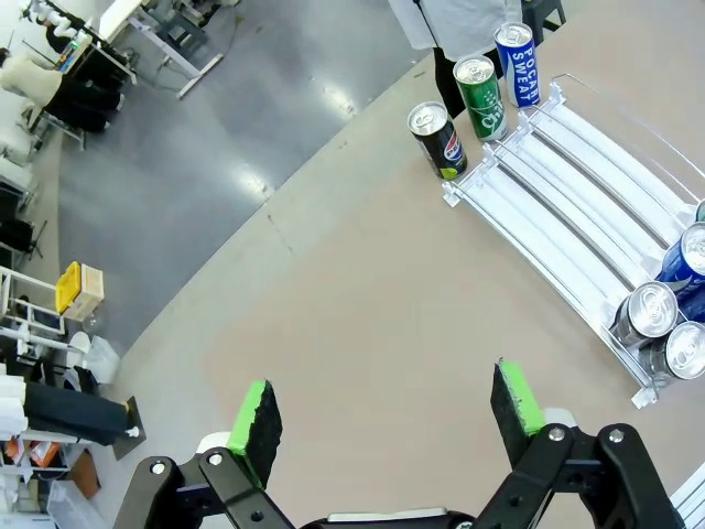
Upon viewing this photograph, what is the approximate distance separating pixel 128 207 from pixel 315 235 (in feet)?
5.719

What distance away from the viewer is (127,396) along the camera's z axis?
2.042 metres

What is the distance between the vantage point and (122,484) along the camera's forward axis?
1.837 meters

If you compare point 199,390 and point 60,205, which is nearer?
point 199,390

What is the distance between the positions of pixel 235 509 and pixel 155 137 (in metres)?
3.257

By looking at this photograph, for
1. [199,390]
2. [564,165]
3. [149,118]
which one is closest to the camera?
[564,165]

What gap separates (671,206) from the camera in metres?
0.392

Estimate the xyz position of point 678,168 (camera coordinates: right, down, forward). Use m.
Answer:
(0.447, -0.139, 0.402)

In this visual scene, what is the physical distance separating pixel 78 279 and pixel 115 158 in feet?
4.323

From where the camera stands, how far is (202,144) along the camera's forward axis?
2403 mm

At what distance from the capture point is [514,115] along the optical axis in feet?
1.756

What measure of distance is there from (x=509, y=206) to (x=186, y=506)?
0.498 meters

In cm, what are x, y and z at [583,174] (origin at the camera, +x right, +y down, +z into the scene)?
(30.9, -12.6, 46.0)

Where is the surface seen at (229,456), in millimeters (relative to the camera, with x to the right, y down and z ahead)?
(-34, 53, 100)

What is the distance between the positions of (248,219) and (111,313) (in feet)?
4.136

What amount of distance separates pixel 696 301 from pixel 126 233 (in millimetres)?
2986

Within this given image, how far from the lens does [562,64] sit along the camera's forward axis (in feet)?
1.709

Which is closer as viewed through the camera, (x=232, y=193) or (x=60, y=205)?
(x=232, y=193)

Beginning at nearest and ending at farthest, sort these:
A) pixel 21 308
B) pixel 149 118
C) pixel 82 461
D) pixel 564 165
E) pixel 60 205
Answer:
pixel 564 165 → pixel 82 461 → pixel 21 308 → pixel 149 118 → pixel 60 205

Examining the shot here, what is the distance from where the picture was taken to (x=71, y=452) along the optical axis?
2.064 m

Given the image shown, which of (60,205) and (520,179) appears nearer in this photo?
(520,179)

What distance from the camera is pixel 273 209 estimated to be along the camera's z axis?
1.921m

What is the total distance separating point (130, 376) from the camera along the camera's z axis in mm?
2073
